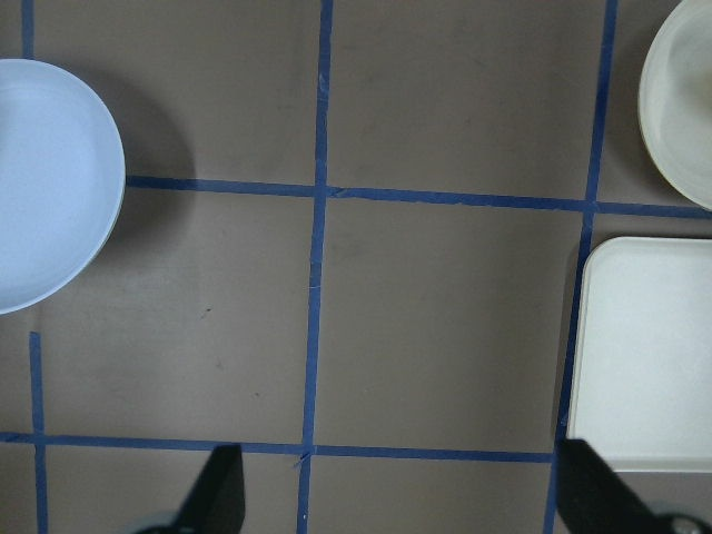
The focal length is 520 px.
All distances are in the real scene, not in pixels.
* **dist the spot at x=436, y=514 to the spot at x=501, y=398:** 5 inches.
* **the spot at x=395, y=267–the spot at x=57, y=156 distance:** 12 inches.
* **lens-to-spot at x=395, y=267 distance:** 18 inches.
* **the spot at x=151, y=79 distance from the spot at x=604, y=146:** 15 inches.
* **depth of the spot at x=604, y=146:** 18 inches.
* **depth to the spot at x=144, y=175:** 18 inches.
